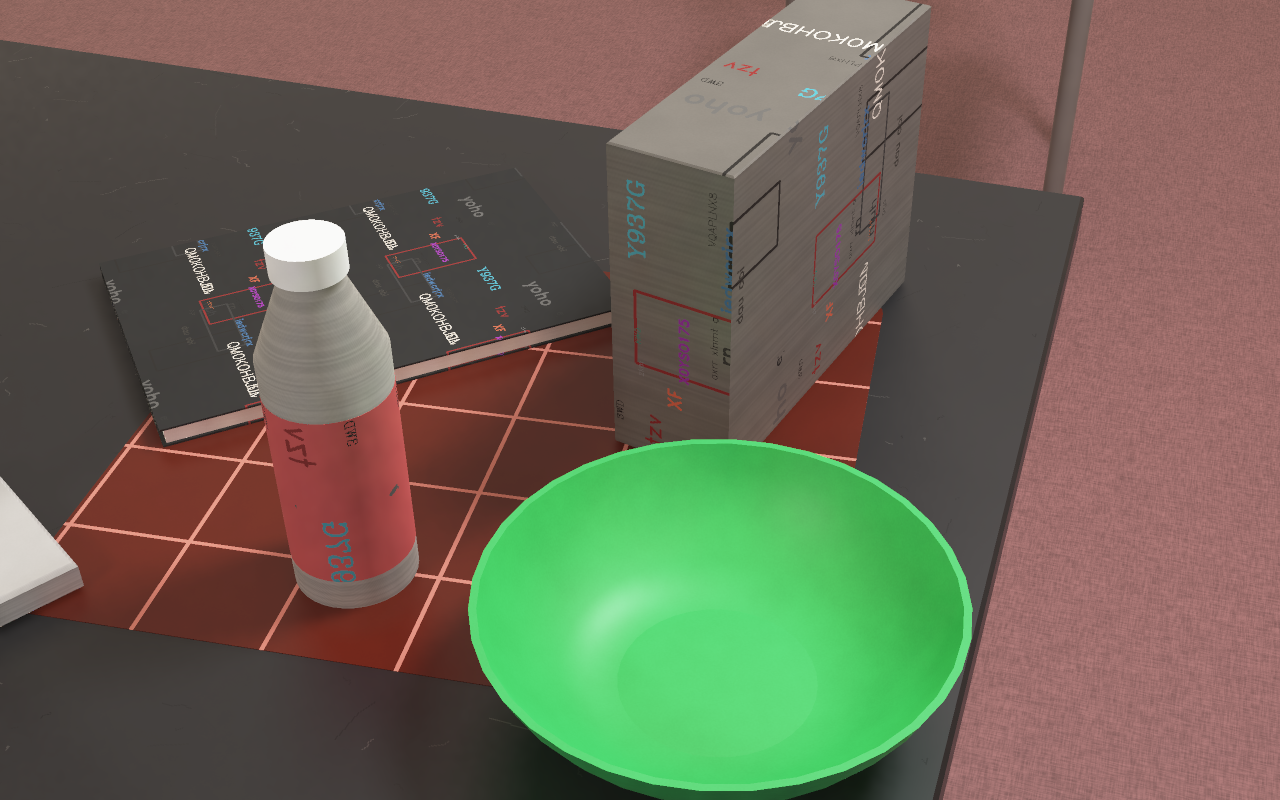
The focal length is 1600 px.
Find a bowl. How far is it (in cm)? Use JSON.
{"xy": [720, 619], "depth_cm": 64.9}
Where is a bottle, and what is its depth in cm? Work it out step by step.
Location: (333, 423)
Endpoints: (265, 422), (398, 404)
Apparent span = √((398 - 265)² + (422 - 404)²) = 134 px
True span ≈ 5.1 cm
Distance from the camera = focal length × true span / apparent span = 1600 × 5.1 / 134 = 60.9 cm
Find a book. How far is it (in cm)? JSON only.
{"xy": [408, 265], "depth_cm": 85.9}
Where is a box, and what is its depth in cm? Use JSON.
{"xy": [762, 219], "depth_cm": 66.8}
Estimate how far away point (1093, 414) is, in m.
2.045
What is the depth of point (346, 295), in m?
0.596
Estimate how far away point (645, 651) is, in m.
0.635
